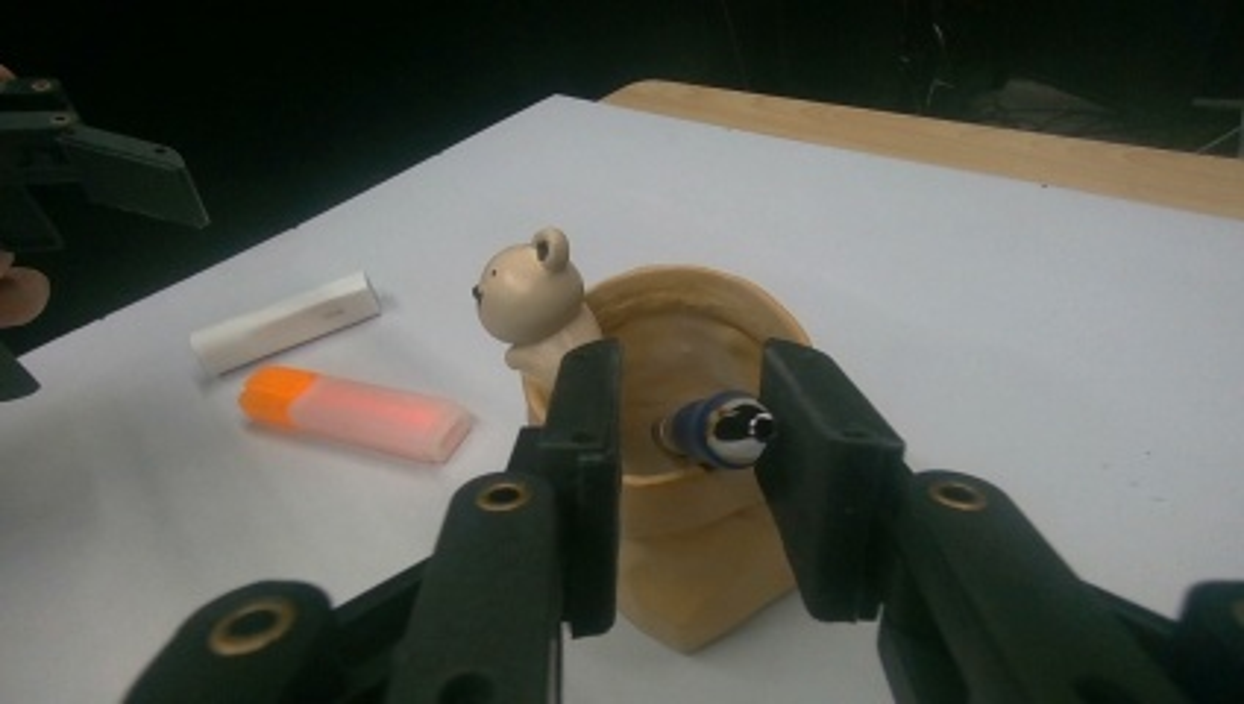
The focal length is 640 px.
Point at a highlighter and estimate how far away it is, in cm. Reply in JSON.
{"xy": [394, 420], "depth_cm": 25.2}
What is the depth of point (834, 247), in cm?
30.7
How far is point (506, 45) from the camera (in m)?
1.168
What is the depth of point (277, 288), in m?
0.391
